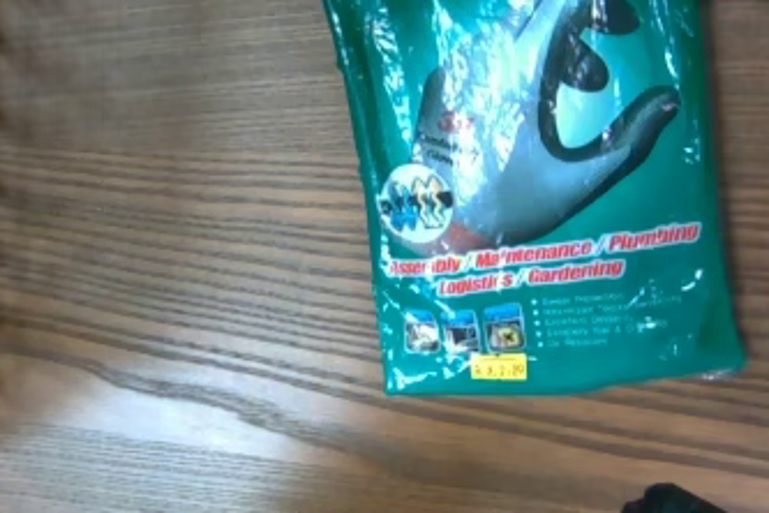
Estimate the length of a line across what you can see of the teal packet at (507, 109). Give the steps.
Real span ~ 12.5 cm
Endpoints: (355, 125), (707, 90)
Span in the image = sqrt((707 - 355)**2 + (125 - 90)**2) = 354 px
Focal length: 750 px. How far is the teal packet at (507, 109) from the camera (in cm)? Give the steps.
Distance = focal length * real span / span in the image = 750 * 12.5 / 354 = 26.5 cm
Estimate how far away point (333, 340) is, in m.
0.347
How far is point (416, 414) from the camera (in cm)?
34.3
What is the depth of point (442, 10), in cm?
27.9
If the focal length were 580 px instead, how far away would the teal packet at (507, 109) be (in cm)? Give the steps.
Distance = focal length * real span / span in the image = 580 * 12.5 / 354 = 20.5 cm
